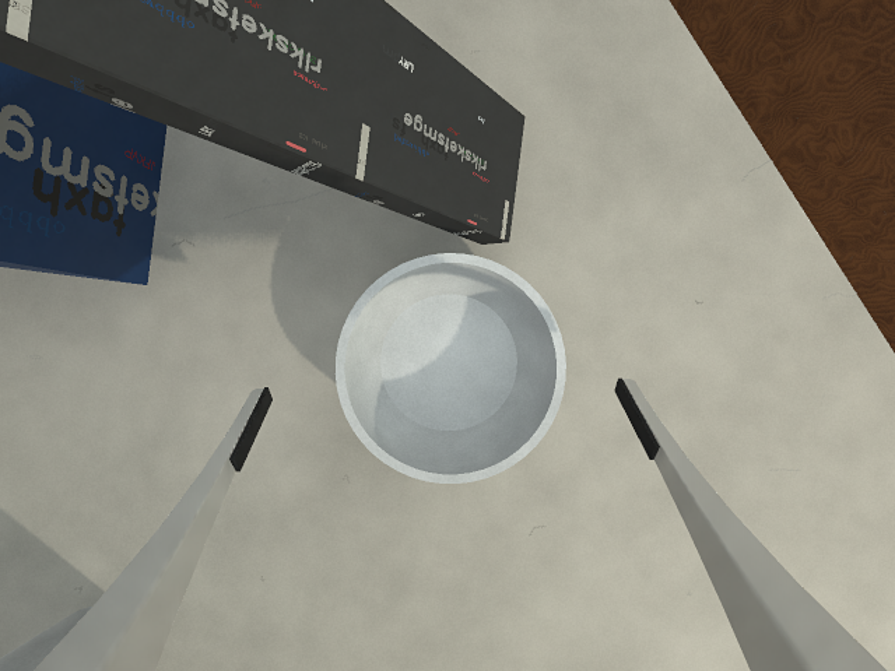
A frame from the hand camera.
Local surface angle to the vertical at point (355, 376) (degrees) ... 11 degrees
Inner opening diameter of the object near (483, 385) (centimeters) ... 7.4 cm
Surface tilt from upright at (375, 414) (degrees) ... 16 degrees
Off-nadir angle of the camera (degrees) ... 1 degree
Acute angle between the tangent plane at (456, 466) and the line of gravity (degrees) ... 6 degrees
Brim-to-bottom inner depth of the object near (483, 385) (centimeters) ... 2.9 cm
